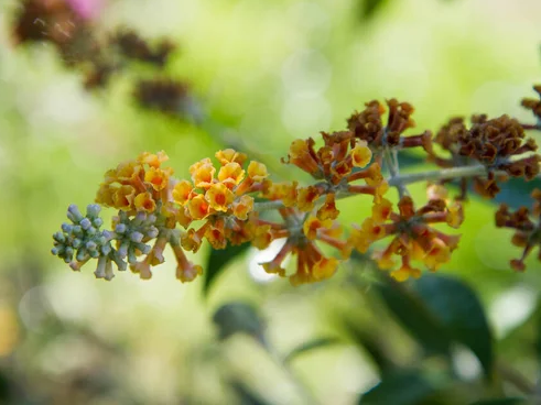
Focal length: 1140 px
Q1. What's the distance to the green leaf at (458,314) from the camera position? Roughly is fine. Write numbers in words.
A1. thirty centimetres

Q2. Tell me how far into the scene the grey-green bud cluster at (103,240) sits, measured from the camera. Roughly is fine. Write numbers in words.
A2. twenty-three centimetres

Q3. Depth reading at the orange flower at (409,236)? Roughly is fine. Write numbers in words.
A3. twenty-five centimetres

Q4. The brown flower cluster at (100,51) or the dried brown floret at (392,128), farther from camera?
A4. the brown flower cluster

